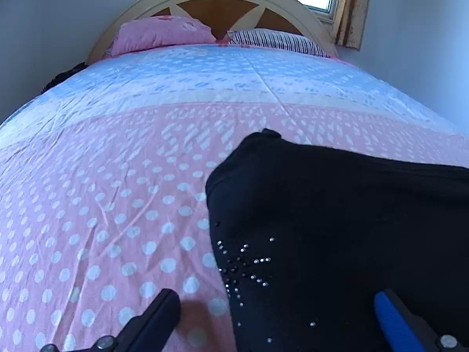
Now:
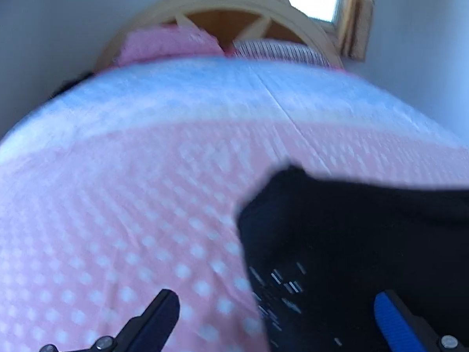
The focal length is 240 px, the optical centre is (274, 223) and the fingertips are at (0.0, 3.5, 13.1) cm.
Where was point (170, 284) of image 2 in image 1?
[138, 261]
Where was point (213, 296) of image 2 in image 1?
[180, 274]
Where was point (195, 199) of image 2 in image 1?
[172, 178]
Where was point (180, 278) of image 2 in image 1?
[148, 255]
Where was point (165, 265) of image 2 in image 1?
[134, 242]
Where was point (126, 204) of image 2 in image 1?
[103, 185]
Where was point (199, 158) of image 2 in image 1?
[180, 138]
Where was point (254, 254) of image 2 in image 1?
[223, 227]
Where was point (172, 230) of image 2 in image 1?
[145, 208]
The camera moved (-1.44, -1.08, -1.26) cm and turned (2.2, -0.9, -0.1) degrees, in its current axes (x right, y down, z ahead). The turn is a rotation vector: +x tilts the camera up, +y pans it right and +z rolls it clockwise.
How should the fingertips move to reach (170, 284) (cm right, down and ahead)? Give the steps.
Same point in image 1: (138, 261)
Lens distortion: too large to triangulate
Estimated depth ≈ 13.9 cm
Right of the camera ≈ -6.6 cm
Down from the camera ≈ 3.9 cm
Offset = (right, down, depth) - fingertips = (-6.6, 3.9, 13.9) - (0.0, 3.5, 13.1) = (-6.6, 0.4, 0.8) cm
Between the fingers? no
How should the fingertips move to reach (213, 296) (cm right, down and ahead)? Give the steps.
Same point in image 1: (180, 274)
Lens distortion: too large to triangulate
Estimated depth ≈ 13.9 cm
Right of the camera ≈ -3.7 cm
Down from the camera ≈ 4.5 cm
Offset = (right, down, depth) - fingertips = (-3.7, 4.5, 13.9) - (0.0, 3.5, 13.1) = (-3.7, 1.0, 0.8) cm
Between the fingers? maybe
